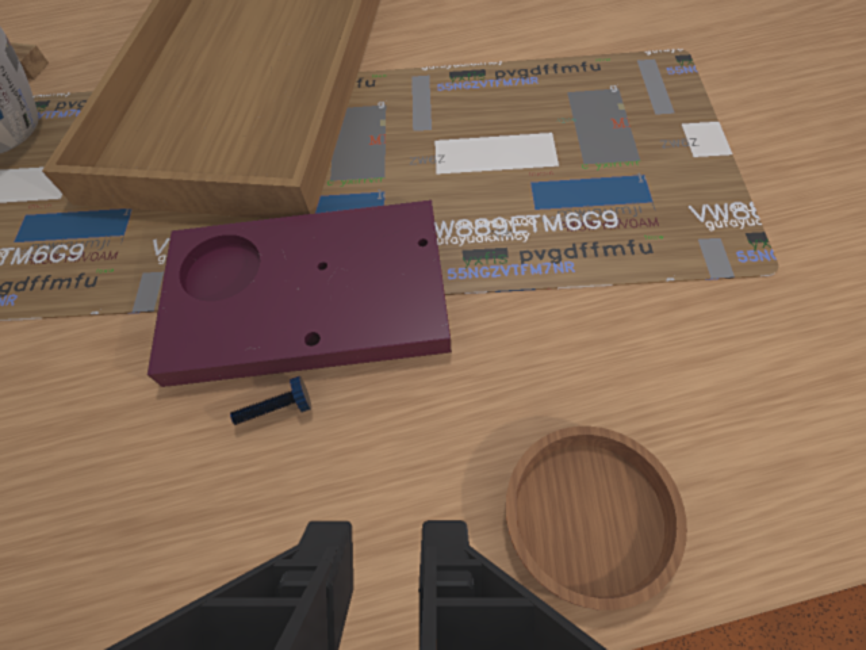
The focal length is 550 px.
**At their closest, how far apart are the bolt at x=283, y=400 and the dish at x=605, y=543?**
11.0cm.

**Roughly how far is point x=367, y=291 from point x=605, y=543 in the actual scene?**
17.8cm.

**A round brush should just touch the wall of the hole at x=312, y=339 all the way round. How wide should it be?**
0.9cm.

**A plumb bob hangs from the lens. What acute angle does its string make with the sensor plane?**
60°.

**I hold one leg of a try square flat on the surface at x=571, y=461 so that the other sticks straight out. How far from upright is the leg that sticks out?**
0°.

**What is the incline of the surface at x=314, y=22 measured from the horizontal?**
0°.

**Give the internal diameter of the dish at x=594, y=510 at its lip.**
7.2cm.

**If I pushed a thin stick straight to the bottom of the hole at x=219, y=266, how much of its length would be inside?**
0.9cm.

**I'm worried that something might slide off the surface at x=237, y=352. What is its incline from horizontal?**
0°.

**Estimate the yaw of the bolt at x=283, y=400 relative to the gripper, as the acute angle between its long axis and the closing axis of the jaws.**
21°.

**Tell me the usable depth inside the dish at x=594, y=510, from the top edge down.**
1.2cm.

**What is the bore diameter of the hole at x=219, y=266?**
4.9cm.

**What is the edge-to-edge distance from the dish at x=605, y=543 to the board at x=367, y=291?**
7.0cm.

